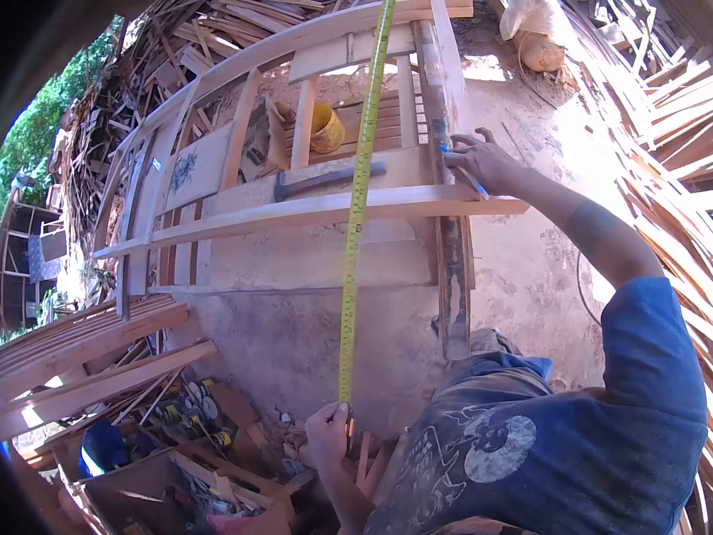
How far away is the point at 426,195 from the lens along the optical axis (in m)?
0.56

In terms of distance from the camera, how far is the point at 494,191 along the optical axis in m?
0.36

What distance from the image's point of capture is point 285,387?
1.55 meters

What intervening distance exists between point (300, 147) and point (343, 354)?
2.055 ft

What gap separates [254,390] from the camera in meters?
1.61

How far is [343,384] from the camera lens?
436mm

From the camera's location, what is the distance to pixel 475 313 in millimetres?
1289

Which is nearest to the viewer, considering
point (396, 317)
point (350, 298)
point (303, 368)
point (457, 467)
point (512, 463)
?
point (512, 463)

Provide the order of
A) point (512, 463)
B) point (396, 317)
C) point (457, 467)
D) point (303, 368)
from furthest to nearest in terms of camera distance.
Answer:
point (303, 368) → point (396, 317) → point (457, 467) → point (512, 463)

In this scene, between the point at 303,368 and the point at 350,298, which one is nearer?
the point at 350,298

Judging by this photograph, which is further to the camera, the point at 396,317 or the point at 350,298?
the point at 396,317

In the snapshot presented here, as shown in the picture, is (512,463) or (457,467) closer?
(512,463)

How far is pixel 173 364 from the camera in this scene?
76.12 inches

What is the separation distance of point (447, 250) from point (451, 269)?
4.1 centimetres

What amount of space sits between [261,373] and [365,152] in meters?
1.64

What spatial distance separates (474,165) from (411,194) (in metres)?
0.20

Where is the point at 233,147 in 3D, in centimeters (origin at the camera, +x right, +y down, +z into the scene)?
(-46.8, -44.2, 88.0)

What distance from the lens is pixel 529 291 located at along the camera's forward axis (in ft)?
3.85

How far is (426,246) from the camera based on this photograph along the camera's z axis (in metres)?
0.58

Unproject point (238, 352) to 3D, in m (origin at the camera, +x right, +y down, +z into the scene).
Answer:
(-0.833, 0.574, 1.710)

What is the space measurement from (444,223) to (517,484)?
1.633 feet

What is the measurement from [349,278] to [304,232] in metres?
0.36

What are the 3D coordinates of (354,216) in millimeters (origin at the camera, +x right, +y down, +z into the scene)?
(-4, -69, 372)
